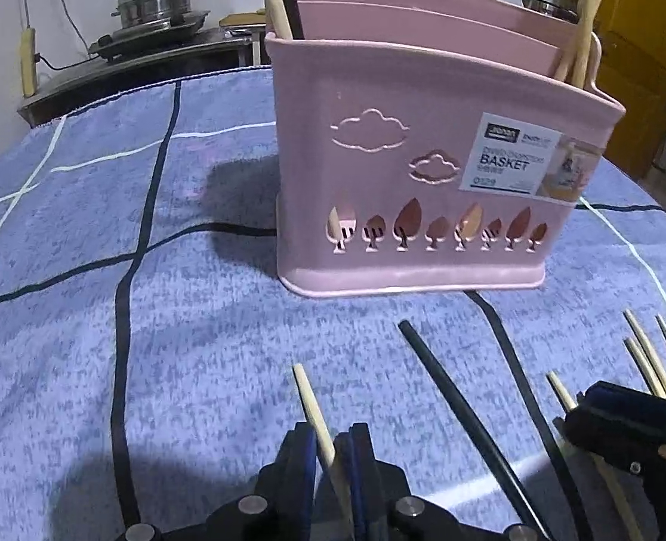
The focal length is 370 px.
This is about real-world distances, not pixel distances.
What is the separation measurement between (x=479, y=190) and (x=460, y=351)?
2.65 inches

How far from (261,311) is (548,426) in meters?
0.131

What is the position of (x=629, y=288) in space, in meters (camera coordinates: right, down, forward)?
(0.196, 0.001, 0.185)

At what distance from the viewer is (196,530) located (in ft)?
0.203

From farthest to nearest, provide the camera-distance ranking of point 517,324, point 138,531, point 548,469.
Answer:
point 517,324
point 548,469
point 138,531

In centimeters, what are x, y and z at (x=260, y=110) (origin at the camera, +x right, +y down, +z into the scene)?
(-6.8, -15.6, 32.4)

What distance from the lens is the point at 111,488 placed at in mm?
95

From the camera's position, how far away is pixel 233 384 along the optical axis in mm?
129

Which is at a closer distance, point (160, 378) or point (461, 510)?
point (461, 510)

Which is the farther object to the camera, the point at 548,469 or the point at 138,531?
the point at 548,469

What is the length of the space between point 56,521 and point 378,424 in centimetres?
13.1

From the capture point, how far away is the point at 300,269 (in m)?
0.164

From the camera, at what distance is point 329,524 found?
9.6cm

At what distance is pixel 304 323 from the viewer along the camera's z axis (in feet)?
0.494

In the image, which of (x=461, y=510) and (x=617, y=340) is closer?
(x=461, y=510)

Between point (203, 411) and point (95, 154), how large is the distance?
0.285 meters

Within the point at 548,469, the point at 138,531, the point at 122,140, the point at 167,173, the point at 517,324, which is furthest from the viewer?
the point at 122,140

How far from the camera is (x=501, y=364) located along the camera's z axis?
0.141 m

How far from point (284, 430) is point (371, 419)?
0.032 meters

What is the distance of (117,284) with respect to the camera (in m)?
0.161

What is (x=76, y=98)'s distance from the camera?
83.0 centimetres

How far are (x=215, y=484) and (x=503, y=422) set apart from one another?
0.110 metres

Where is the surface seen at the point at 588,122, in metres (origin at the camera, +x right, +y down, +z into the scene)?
(0.100, -0.065, 0.113)
